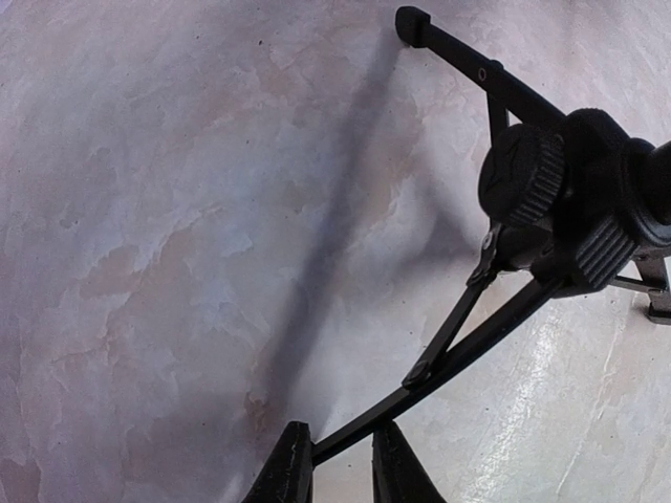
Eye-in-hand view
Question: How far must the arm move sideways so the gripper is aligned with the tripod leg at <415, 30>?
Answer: Right: 1.2 inches.

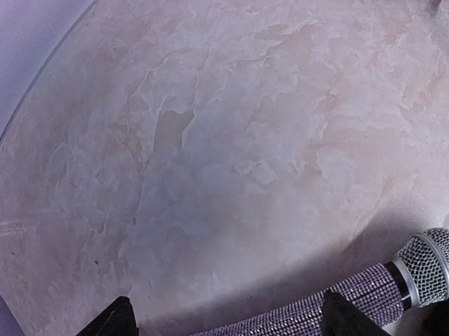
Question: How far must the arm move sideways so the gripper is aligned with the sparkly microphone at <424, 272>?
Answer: Right: 4.5 inches.

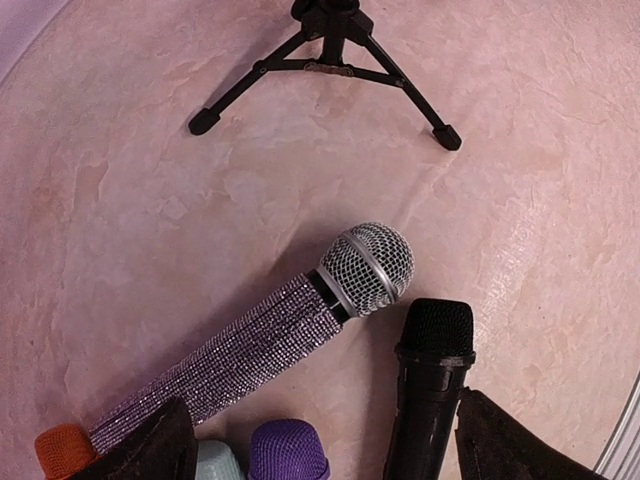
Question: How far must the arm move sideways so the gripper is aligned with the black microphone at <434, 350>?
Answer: Right: 2.4 inches.

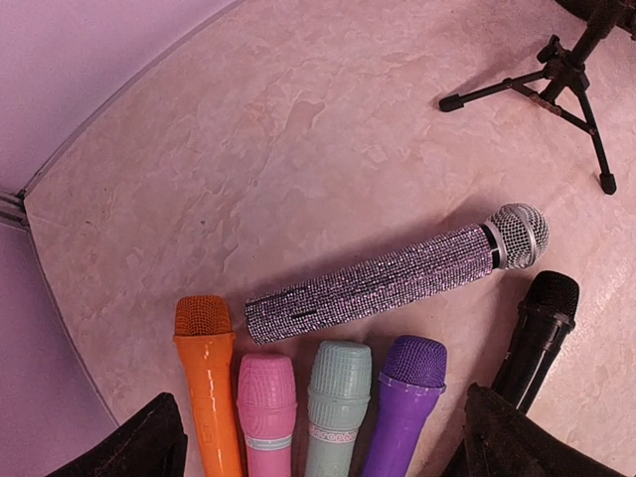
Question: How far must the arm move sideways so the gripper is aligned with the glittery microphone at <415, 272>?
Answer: Right: 2.6 inches.

